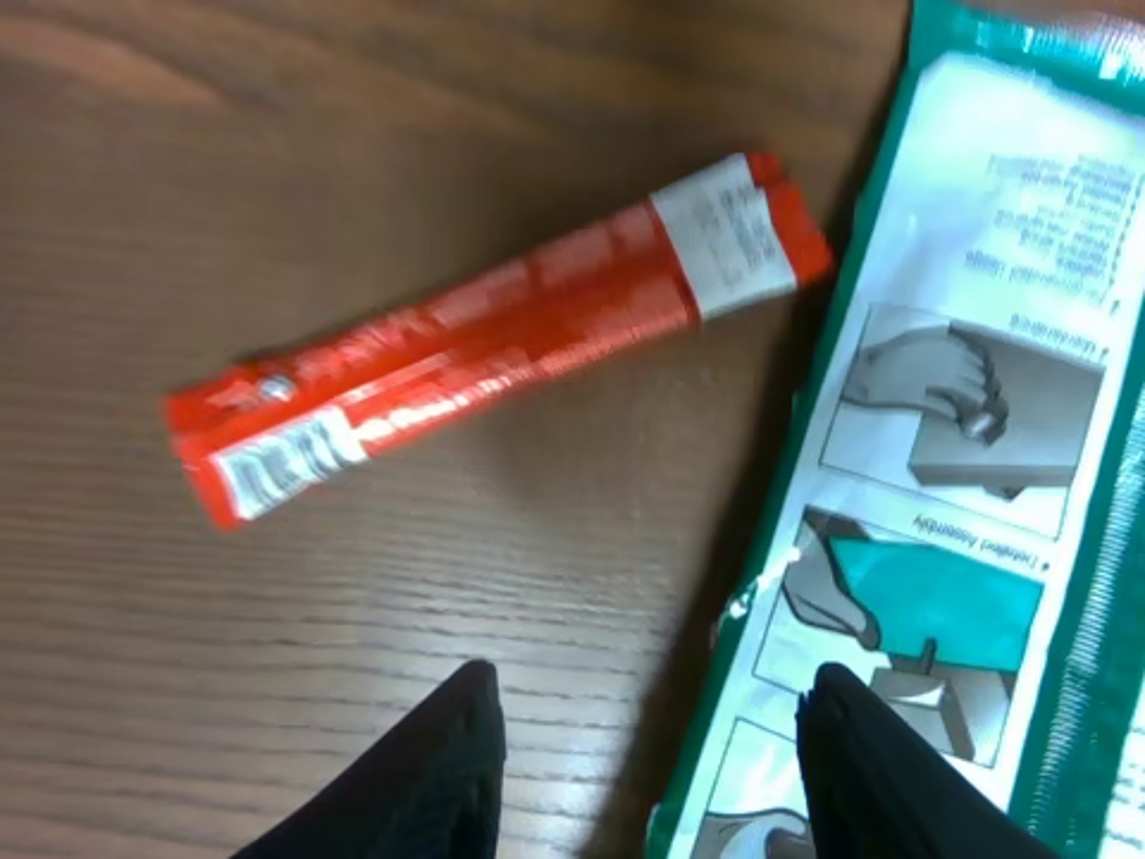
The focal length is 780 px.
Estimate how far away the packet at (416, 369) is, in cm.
18.2
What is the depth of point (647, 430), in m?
0.192
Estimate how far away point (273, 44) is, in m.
0.180
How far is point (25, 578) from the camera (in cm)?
18.2
